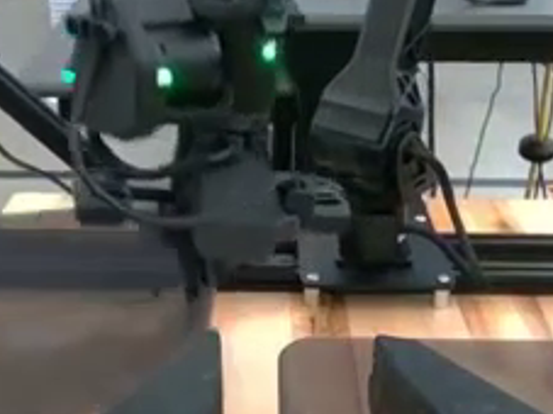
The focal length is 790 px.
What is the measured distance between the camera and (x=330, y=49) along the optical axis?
965 mm

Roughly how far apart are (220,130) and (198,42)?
57 mm

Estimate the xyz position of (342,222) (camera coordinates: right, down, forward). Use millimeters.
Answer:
(42, 11, 529)

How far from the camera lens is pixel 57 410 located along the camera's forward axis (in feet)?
1.739

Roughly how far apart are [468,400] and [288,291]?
59.1cm

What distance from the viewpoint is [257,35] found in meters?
0.457

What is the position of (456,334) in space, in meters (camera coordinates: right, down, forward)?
(0.138, 0.099, 0.620)

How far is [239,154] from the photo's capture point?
479mm

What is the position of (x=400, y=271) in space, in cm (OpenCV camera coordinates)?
(10.3, 5.5, 67.1)

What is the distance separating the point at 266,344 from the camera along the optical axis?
1.985ft

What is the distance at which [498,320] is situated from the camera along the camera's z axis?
0.638m

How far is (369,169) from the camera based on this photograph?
2.041 feet

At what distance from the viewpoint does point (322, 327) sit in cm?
62.5

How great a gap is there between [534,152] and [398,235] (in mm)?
707

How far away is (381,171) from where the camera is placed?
62.6 centimetres
